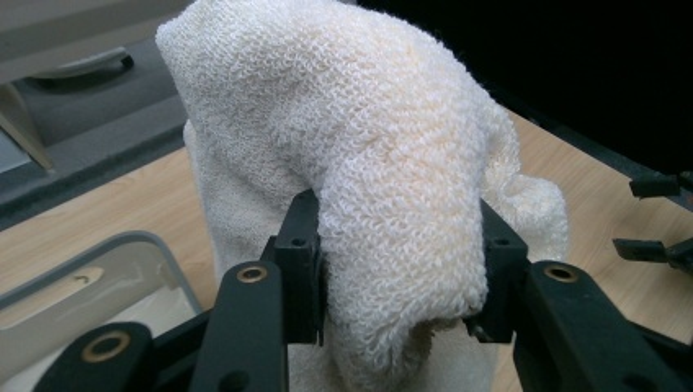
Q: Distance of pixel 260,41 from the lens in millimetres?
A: Around 83 mm.
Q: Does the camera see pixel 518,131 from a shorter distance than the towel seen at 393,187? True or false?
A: false
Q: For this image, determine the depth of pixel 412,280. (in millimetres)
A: Maybe 71 mm.
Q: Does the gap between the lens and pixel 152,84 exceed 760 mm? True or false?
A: true
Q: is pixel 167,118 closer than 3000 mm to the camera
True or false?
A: true
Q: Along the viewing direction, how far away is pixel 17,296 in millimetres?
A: Around 274 mm.
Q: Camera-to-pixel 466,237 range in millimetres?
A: Pixel 466,237 sits about 74 mm away.
